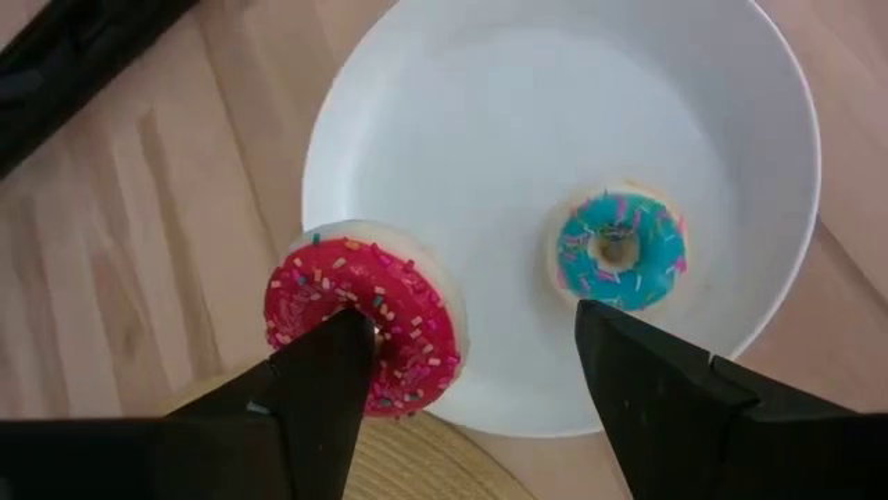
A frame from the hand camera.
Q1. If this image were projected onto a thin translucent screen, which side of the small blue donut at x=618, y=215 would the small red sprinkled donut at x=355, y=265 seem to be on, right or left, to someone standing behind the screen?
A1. right

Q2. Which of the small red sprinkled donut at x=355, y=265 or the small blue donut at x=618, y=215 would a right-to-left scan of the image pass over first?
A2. the small blue donut

